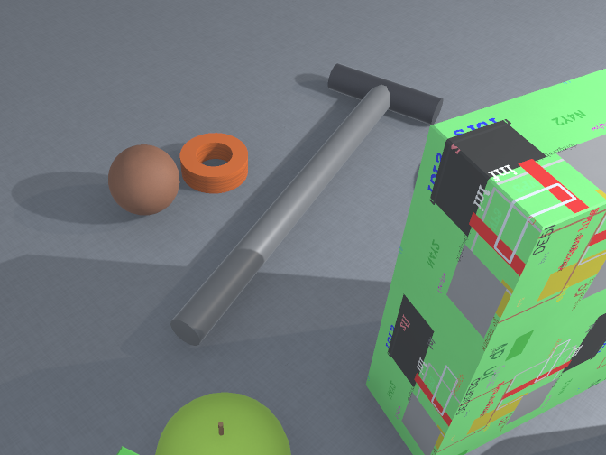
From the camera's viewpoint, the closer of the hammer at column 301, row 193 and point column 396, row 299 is point column 396, row 299.
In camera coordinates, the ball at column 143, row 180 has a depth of 49.1 cm.
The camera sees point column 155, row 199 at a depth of 50.0 cm.
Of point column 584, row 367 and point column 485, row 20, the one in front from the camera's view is point column 584, row 367.
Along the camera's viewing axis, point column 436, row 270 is 31.3 cm out.
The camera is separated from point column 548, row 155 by 26.9 cm.
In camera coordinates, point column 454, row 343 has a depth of 31.9 cm.
